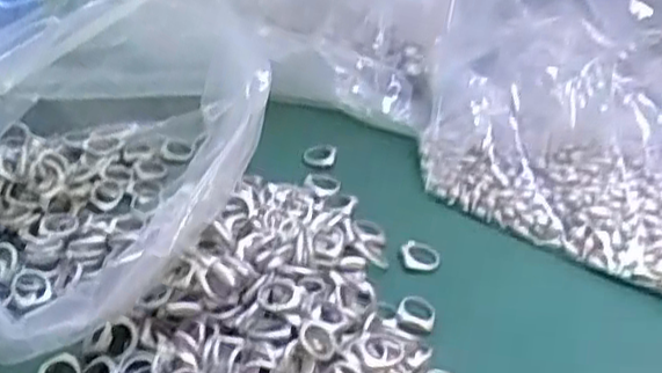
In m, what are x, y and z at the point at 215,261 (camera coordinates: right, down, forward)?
(-0.063, 0.041, 0.440)

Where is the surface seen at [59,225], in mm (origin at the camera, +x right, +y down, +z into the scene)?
(-167, 24, 492)

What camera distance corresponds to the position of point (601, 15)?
547 mm

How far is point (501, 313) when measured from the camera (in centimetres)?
48.6

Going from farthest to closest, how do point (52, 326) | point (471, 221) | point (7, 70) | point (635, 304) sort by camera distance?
point (471, 221) → point (635, 304) → point (7, 70) → point (52, 326)

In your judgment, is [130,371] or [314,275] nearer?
[130,371]

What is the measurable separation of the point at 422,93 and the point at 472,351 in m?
0.205

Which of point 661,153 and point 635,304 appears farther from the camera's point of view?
point 661,153

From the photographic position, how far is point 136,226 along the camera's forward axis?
49.0 centimetres

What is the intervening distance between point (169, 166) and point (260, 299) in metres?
0.173

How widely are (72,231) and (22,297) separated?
2.07 inches

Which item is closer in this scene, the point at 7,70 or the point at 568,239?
the point at 7,70

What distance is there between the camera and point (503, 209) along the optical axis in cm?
52.0

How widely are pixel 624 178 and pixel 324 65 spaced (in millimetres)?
217

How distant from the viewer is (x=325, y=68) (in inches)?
23.29

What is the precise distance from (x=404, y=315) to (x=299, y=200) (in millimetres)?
102

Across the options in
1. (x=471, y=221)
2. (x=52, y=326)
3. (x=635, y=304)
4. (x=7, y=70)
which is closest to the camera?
(x=52, y=326)

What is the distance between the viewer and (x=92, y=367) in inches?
16.17

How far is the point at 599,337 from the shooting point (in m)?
0.473

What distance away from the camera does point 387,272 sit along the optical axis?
0.484 meters

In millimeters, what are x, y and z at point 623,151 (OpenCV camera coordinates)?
(186, -23, 532)

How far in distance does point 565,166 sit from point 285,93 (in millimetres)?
207

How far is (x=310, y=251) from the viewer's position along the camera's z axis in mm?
449
